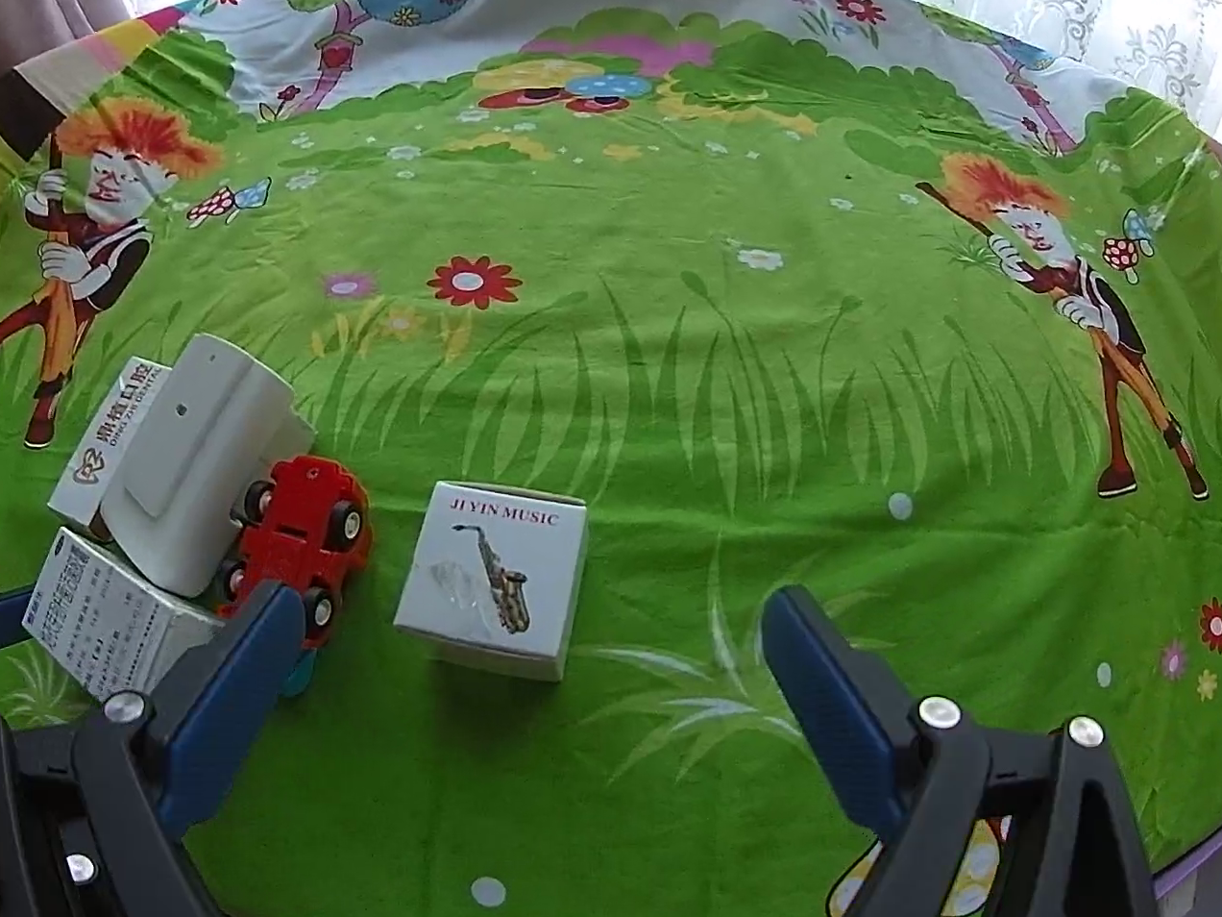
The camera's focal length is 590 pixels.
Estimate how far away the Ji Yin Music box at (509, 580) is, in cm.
14.1
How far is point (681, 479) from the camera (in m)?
0.19
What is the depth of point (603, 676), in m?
0.16
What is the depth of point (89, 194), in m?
0.29
